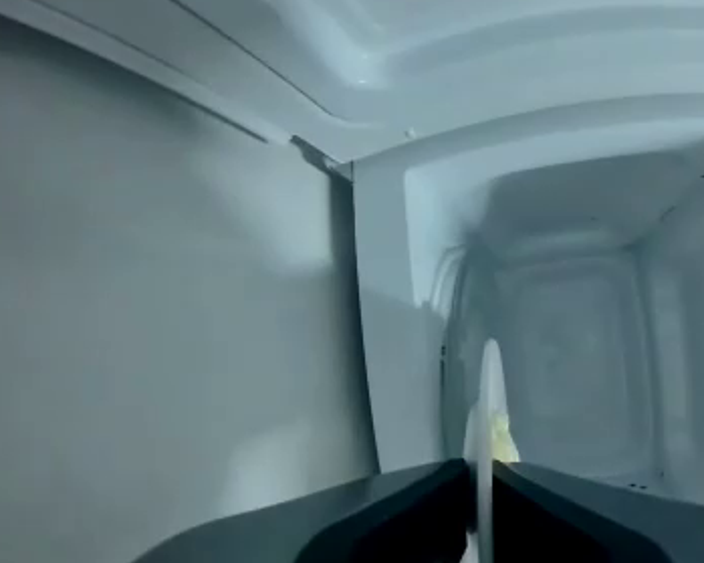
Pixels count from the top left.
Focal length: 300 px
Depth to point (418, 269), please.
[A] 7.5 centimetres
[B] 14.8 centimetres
[B] 14.8 centimetres
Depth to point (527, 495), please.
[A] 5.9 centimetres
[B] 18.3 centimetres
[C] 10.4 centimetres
[A] 5.9 centimetres
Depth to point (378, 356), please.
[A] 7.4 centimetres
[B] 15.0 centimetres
[B] 15.0 centimetres
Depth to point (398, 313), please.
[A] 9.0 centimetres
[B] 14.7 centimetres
[B] 14.7 centimetres
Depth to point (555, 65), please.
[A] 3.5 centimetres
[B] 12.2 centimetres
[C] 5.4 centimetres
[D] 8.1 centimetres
[D] 8.1 centimetres
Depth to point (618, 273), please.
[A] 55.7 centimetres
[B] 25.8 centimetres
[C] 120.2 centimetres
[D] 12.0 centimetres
[B] 25.8 centimetres
